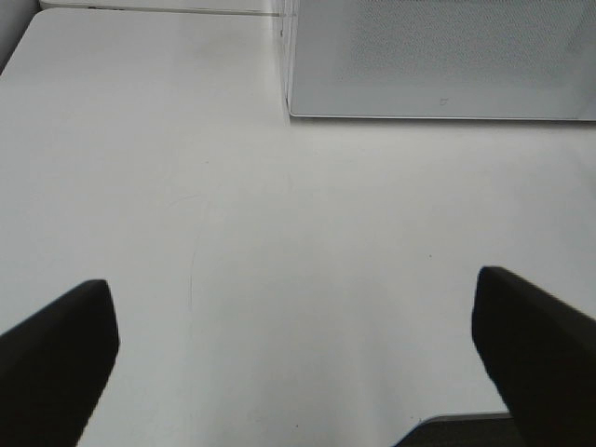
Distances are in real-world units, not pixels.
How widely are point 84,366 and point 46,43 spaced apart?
0.640 meters

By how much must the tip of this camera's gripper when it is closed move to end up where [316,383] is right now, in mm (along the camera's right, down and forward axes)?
(15, 105, 229)

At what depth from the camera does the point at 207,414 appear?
1.084 feet

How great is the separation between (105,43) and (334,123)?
33.7 cm

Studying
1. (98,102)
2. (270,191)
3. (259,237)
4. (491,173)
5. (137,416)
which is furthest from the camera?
(98,102)

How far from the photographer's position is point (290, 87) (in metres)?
0.513

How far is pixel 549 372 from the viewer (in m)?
0.091

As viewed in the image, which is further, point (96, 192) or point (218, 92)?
point (218, 92)

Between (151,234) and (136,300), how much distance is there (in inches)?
2.69

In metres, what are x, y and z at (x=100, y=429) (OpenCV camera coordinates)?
(-0.135, 0.156, 0.320)

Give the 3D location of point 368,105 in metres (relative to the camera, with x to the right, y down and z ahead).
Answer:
(0.082, -0.112, 0.528)

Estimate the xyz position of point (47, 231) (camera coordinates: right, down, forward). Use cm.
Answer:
(-22.7, 2.6, 42.4)

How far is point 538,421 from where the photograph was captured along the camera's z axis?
0.096 meters

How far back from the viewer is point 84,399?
0.344 ft

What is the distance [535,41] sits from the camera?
0.479m

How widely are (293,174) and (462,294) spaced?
20.4 cm

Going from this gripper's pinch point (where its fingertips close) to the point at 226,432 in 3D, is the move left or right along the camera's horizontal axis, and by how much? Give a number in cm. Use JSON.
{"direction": "left", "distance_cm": 4.9}

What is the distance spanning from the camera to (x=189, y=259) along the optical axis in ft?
1.356

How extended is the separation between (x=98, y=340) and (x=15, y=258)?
0.353 m

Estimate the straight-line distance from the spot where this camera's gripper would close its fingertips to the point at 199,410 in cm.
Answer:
25.1

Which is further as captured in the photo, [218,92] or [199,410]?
[218,92]

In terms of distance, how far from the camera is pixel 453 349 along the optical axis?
375 millimetres

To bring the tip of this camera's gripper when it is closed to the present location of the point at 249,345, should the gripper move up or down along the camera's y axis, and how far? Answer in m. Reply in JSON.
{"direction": "down", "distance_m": 0.081}

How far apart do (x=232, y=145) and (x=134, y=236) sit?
15.1 cm

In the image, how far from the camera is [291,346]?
0.367m

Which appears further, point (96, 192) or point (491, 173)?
point (491, 173)

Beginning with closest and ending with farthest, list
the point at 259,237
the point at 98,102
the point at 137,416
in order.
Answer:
the point at 137,416 < the point at 259,237 < the point at 98,102
